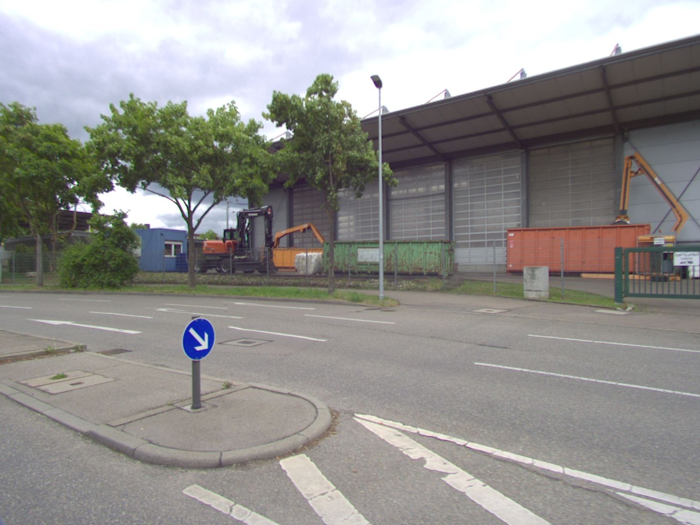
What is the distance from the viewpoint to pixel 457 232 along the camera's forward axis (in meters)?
31.8

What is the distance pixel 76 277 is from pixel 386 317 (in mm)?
19963

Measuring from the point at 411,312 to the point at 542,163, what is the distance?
18.9m

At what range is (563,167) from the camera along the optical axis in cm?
2809

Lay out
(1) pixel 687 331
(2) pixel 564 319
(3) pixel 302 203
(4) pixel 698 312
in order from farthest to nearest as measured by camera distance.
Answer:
(3) pixel 302 203 → (4) pixel 698 312 → (2) pixel 564 319 → (1) pixel 687 331

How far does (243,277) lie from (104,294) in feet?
25.2

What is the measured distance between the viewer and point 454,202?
1256 inches

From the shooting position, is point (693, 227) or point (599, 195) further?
point (599, 195)

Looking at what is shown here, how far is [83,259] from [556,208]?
2710cm

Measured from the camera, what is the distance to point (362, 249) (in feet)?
77.9

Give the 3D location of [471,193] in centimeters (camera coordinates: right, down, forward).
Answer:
(817, -453, 3129)

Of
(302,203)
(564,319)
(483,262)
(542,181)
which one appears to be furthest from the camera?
(302,203)

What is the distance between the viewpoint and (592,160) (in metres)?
27.2

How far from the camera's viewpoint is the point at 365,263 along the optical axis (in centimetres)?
2371

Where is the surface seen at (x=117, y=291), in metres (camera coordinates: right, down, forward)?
(-12.21, 1.47, 23.24)

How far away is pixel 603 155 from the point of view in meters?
26.9

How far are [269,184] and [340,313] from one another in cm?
1140

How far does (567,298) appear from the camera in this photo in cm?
1633

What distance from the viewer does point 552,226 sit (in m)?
28.4

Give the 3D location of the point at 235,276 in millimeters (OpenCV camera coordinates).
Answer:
(-6997, 820, 27353)

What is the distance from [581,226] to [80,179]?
28909mm

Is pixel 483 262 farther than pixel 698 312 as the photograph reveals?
Yes
